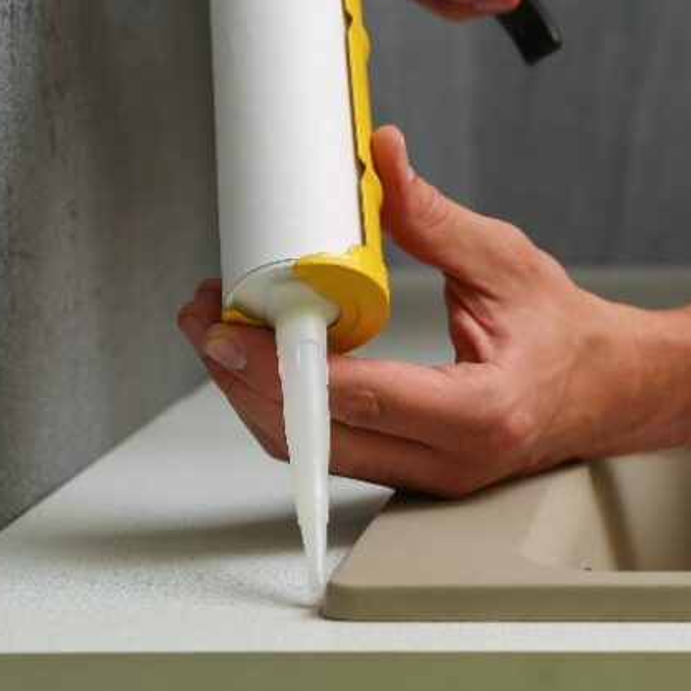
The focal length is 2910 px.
Q1. What size is the caulk tube nozzle along its longest edge (millimeters)?
A1. 103

Q2. what is distance of the white sealant cartridge to the camera
Use millimeters.
A2. 979

Q3. Estimate how far the white sealant cartridge at 289,101 lies from the caulk tube nozzle at 307,410 in the physical scene. Use millimeters.
A3. 104

Q4. Please tell me the depth of the caulk tube nozzle as seen from the camera. Use millimeters.
A4. 972

